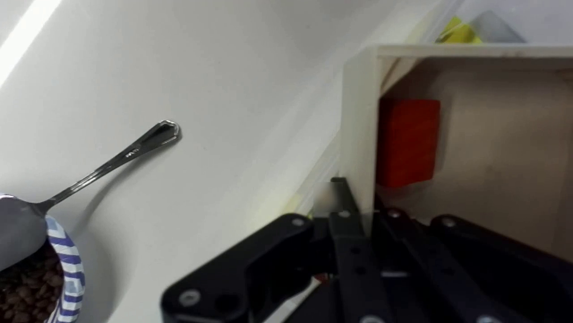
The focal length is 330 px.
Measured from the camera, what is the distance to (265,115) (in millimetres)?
308

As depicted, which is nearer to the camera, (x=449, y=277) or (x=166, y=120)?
(x=449, y=277)

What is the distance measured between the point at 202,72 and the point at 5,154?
0.175 metres

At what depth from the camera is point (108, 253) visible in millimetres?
294

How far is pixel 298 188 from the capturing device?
321mm

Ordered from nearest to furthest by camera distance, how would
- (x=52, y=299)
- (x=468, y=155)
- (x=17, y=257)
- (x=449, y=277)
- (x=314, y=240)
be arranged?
(x=449, y=277) < (x=314, y=240) < (x=468, y=155) < (x=17, y=257) < (x=52, y=299)

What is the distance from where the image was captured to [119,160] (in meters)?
0.273

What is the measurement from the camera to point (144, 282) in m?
0.303

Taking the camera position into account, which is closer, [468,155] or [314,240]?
[314,240]

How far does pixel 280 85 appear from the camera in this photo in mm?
308

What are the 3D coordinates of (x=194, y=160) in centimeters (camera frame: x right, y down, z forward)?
(-8.6, -0.2, 30.0)

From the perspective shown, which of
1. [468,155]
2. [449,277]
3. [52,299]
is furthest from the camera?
[52,299]

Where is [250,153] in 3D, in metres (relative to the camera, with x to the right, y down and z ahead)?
(-0.037, -0.009, 0.309)

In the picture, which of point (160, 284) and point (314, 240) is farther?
point (160, 284)

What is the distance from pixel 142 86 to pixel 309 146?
0.159 meters

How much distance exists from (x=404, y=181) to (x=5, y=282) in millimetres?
319

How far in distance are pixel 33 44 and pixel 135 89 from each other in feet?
0.279

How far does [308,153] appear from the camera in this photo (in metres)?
0.320

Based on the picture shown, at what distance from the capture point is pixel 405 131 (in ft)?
0.493

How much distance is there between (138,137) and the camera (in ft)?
0.949

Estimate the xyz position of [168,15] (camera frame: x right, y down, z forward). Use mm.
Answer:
(-105, -128, 285)

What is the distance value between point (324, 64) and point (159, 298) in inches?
10.64

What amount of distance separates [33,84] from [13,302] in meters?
0.178
